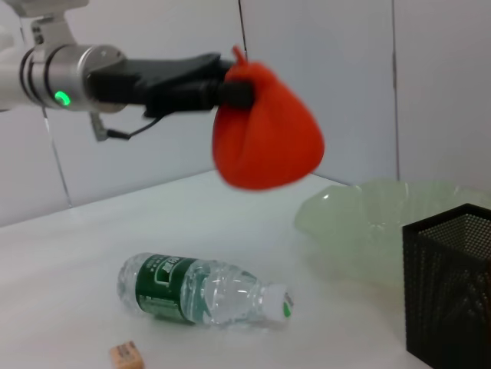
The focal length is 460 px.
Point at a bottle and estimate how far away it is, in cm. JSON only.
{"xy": [171, 287], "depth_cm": 43.9}
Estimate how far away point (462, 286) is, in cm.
31.1
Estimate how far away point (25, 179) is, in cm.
83.5
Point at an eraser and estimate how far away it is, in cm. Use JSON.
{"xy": [125, 355], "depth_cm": 40.8}
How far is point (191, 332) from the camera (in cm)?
44.9
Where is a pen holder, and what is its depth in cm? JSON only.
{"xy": [447, 246], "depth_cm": 31.3}
